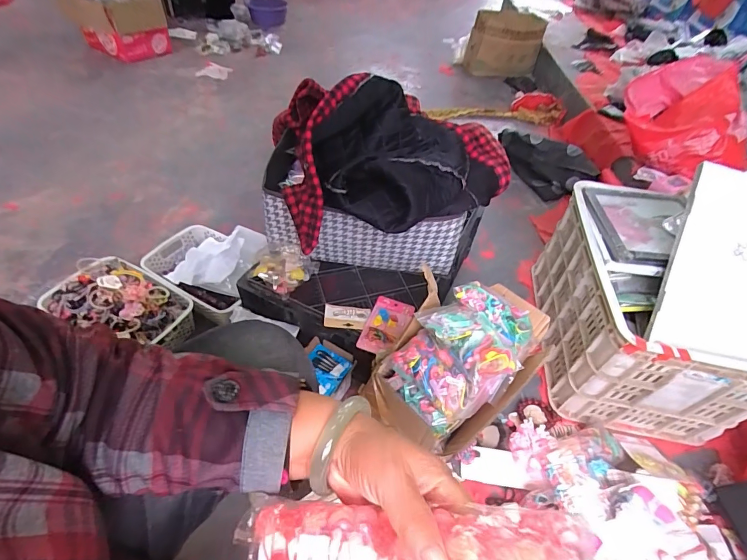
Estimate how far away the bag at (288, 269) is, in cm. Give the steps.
Opposite edges: (262, 250), (308, 279)
True size ~ 11.7 cm
Apparent size = sqrt((308 - 262)**2 + (279 - 250)**2) = 54 px
Focal length ~ 390 px
Depth = focal length * true size / apparent size = 390 * 11.7 / 54 = 84.5 cm
